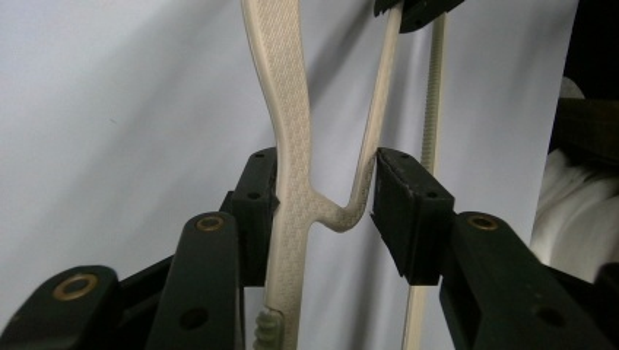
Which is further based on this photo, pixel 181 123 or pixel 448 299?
pixel 181 123

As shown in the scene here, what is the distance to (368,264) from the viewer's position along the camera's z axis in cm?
15.1

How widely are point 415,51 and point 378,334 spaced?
0.164 m

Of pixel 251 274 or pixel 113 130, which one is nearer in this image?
pixel 251 274

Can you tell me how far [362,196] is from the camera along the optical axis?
0.104 metres

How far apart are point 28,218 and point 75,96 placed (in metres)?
0.050

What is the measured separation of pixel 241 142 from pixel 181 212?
0.132ft

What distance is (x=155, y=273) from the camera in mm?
69

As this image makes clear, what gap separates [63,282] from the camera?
0.055m

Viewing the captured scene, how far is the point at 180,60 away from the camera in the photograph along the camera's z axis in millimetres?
146

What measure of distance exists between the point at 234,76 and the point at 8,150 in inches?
3.61

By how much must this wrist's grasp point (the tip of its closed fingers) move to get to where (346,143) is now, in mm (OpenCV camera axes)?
(9, -18, 53)

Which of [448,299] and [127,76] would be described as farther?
[127,76]

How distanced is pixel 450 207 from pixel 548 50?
0.260 metres

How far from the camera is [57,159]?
12.0cm

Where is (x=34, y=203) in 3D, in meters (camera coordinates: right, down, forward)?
(-0.100, 0.010, 0.114)

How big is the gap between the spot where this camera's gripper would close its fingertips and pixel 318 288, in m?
0.056

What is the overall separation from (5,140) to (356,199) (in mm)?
130

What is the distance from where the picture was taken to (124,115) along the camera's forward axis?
5.18 inches

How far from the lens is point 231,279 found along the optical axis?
0.057 meters

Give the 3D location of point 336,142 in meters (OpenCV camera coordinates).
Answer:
(0.014, -0.017, 0.163)

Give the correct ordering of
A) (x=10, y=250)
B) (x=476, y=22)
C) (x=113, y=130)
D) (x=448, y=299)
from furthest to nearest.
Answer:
1. (x=476, y=22)
2. (x=113, y=130)
3. (x=10, y=250)
4. (x=448, y=299)

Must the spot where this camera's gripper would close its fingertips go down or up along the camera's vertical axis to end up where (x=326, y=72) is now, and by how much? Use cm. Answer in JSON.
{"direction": "up", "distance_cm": 5.8}

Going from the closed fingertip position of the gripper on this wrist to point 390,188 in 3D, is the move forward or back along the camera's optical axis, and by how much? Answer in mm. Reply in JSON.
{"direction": "back", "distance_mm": 19}

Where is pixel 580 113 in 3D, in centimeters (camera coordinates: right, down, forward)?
(25.1, -5.8, 29.2)

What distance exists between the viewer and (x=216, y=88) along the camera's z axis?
14.8cm

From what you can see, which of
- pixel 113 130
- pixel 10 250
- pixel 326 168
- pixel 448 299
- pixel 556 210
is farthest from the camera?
pixel 556 210
